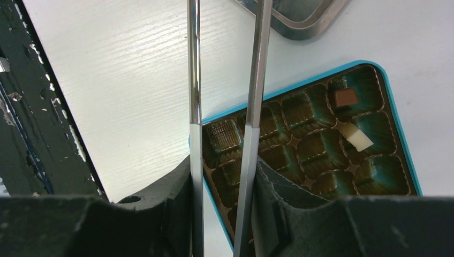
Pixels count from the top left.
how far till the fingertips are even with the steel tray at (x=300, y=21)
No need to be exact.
Roughly 16 centimeters
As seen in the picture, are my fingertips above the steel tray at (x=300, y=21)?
No
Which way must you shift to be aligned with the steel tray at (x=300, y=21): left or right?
Right
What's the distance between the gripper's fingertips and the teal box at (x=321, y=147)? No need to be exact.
Roughly 13 centimeters
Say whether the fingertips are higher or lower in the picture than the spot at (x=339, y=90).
Lower
